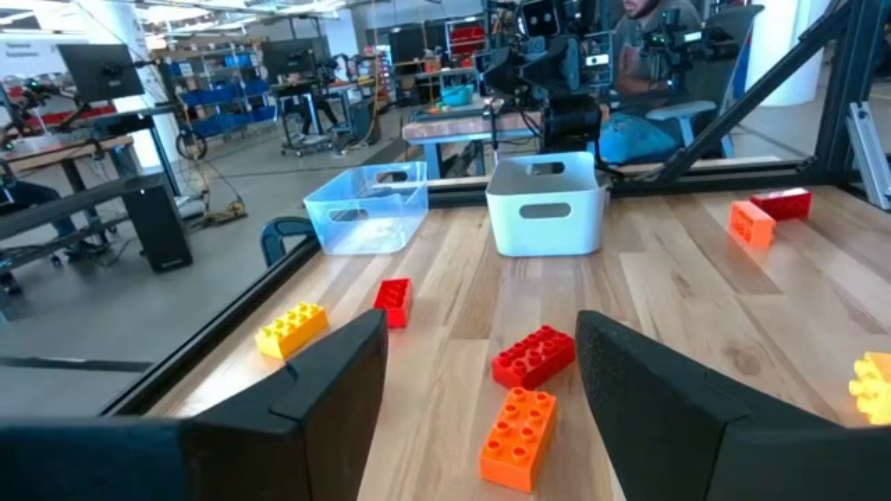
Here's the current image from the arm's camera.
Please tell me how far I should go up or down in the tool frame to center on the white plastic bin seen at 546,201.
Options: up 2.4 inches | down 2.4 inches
down 2.4 inches
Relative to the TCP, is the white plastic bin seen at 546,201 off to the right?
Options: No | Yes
Yes
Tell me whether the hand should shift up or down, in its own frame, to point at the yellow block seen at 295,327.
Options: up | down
down
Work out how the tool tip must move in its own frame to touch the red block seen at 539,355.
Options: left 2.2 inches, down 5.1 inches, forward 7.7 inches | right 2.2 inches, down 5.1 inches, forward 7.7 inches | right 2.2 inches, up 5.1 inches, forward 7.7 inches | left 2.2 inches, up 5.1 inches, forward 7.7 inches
right 2.2 inches, down 5.1 inches, forward 7.7 inches
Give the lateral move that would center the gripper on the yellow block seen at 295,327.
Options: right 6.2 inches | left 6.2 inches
left 6.2 inches
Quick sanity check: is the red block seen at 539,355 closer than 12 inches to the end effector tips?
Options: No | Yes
Yes
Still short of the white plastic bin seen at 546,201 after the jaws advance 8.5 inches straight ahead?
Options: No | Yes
Yes
